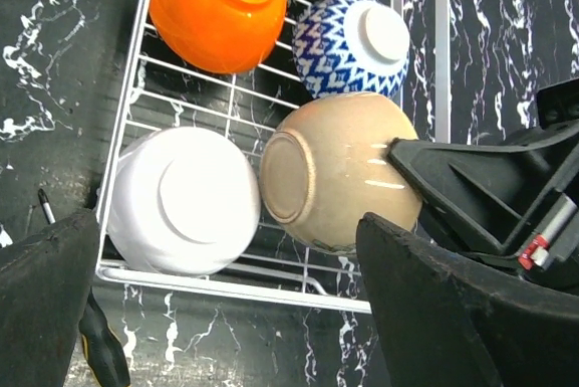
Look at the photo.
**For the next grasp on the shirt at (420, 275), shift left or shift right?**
not in the image

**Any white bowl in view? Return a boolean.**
true

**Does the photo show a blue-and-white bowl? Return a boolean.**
true

